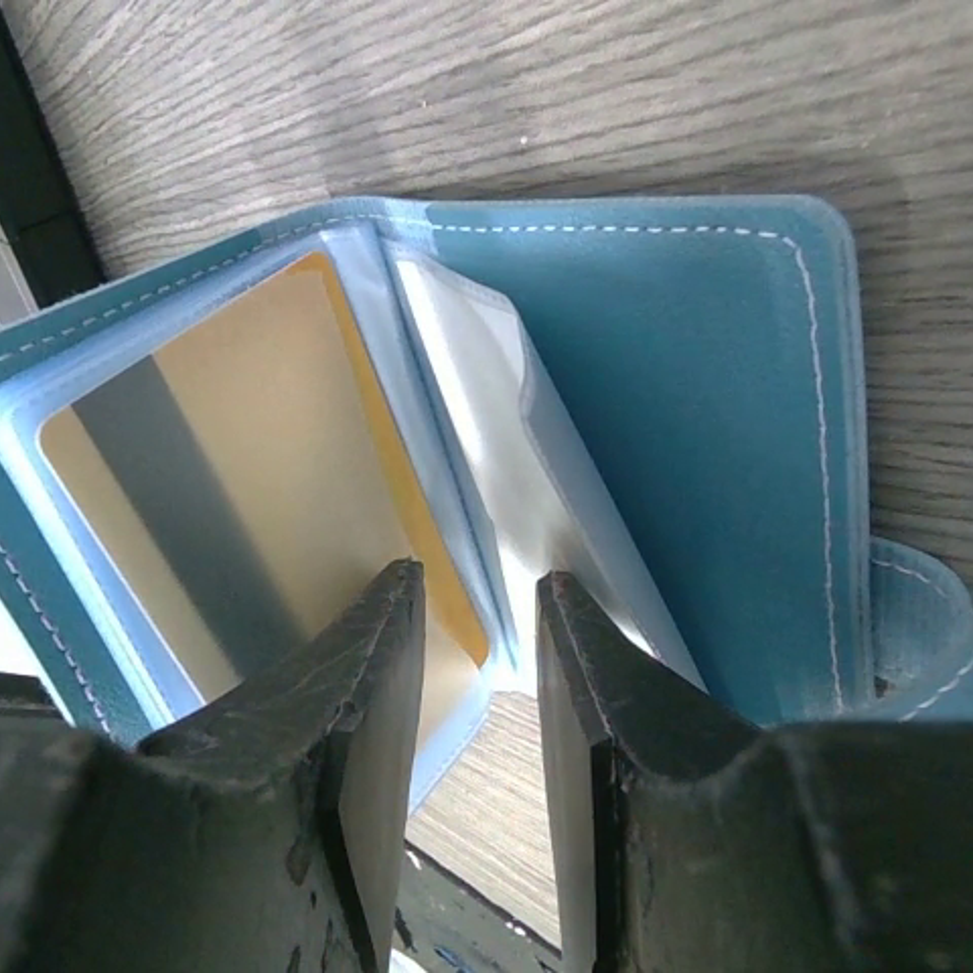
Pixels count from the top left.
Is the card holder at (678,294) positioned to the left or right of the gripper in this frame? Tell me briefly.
From the hand's current position, the card holder at (678,294) is to the right.
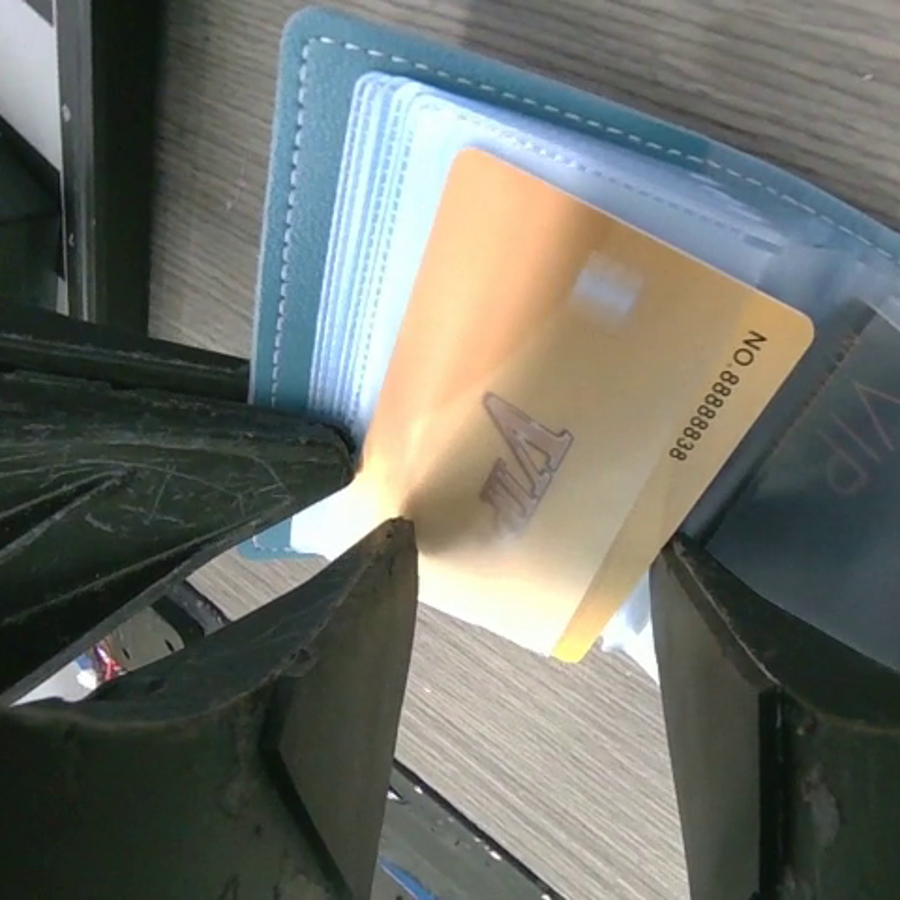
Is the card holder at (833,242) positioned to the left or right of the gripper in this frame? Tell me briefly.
From the hand's current position, the card holder at (833,242) is to the right.
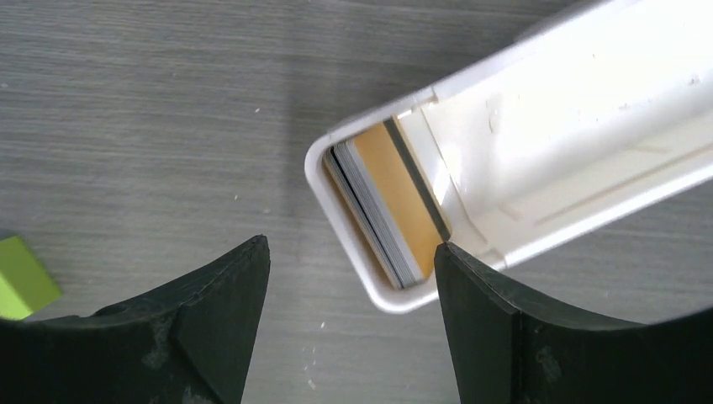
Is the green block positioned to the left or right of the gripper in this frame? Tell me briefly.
From the hand's current position, the green block is to the left.
